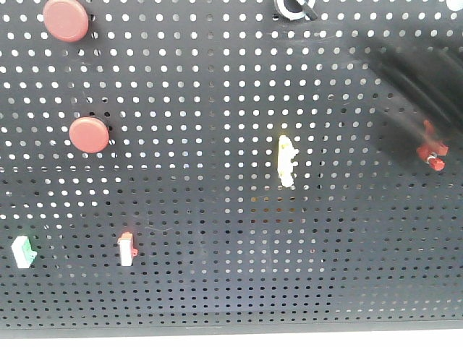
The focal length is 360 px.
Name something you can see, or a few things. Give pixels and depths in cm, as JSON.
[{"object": "upper red push button", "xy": [66, 20], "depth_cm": 31.7}, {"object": "black perforated pegboard panel", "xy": [166, 165], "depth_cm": 40.8}, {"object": "large red push button", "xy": [89, 134], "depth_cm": 36.4}]
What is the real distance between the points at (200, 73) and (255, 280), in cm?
28.4
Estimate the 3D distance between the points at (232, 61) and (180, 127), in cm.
8.9
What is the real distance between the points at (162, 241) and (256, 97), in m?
0.219
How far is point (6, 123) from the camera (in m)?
0.378
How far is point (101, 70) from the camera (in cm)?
36.1
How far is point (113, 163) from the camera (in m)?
0.403
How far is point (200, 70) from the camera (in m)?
0.362
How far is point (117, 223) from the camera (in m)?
0.440
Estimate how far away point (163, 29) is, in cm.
34.4
